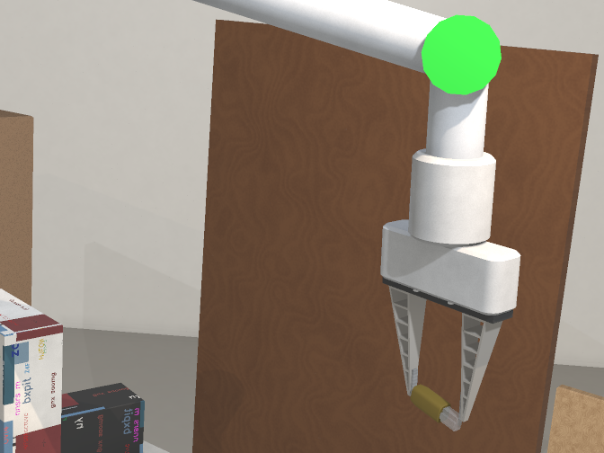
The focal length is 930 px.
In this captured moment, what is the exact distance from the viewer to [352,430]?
138.3 cm

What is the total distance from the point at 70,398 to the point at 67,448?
0.208 feet

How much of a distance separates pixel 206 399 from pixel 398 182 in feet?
1.771

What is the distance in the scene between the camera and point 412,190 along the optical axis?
658 mm

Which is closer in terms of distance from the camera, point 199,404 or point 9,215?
point 199,404

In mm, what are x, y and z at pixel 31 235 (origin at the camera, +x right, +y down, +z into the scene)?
(-746, 26, 2559)

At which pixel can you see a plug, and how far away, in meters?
(435, 406), 0.698 meters

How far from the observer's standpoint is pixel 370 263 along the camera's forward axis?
1323 mm

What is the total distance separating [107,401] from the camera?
1.092 metres

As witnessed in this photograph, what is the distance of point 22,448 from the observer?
0.947 metres

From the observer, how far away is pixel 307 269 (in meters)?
1.393

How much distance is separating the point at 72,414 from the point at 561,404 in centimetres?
177.4

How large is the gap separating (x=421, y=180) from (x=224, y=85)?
0.847 meters

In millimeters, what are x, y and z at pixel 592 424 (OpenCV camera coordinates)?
(778, 530, 2467)

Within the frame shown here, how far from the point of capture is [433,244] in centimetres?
64.8

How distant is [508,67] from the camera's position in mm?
1157
